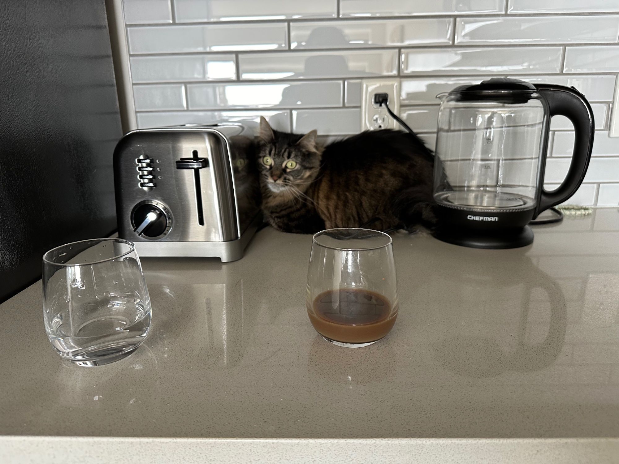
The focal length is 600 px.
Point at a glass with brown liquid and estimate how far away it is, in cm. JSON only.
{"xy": [351, 285], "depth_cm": 55.9}
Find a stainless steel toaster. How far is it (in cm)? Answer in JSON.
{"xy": [188, 190], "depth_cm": 76.7}
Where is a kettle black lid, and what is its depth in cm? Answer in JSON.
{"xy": [495, 91], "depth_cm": 76.5}
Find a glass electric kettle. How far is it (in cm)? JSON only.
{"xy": [502, 159], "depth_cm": 95.1}
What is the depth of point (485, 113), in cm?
89.9
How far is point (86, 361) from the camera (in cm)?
54.7
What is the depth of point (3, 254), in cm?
68.7
